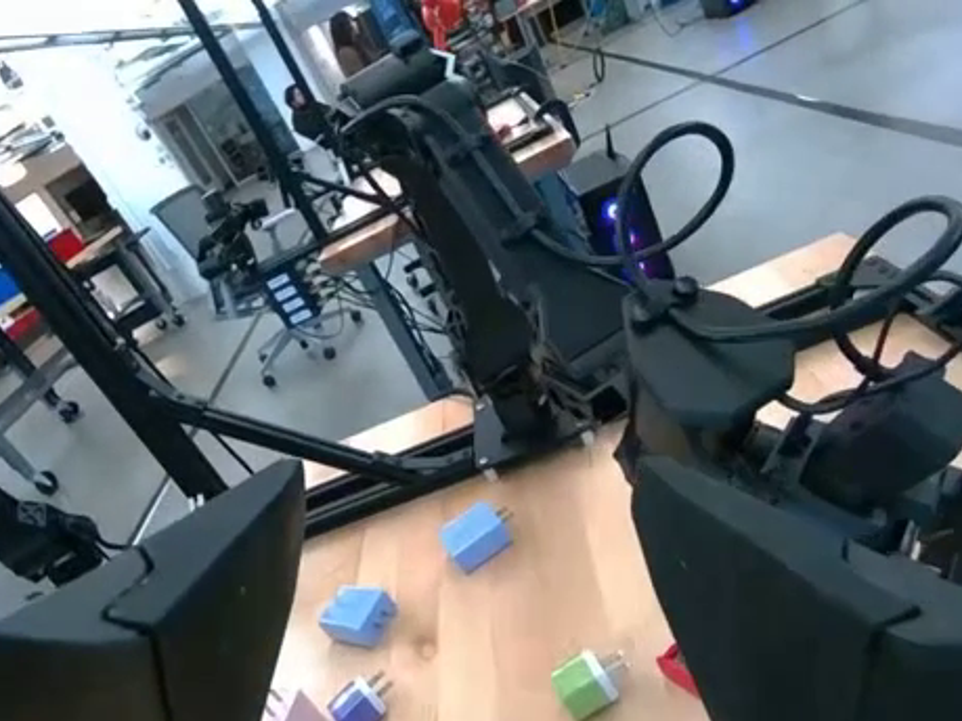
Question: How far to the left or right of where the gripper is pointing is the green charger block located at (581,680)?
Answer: 97mm to the right

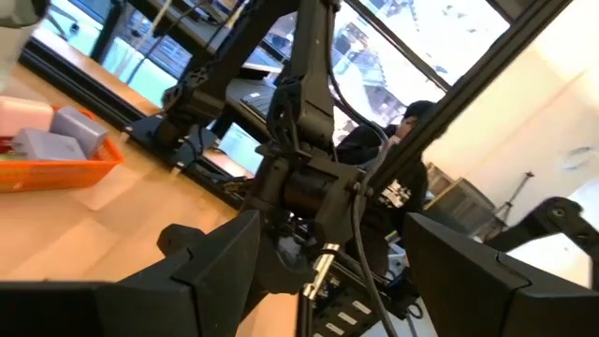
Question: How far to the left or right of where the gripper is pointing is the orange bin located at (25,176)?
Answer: 316mm to the left

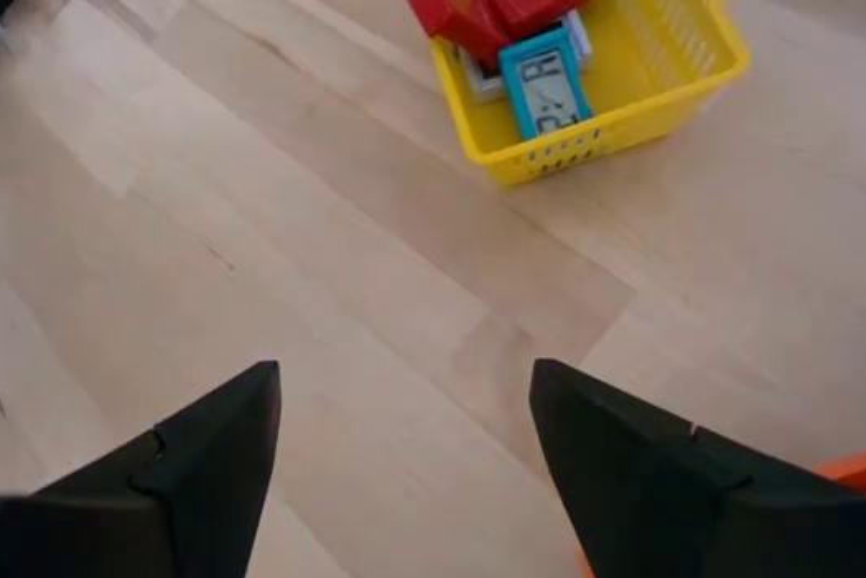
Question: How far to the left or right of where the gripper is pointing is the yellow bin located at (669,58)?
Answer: 135mm to the right

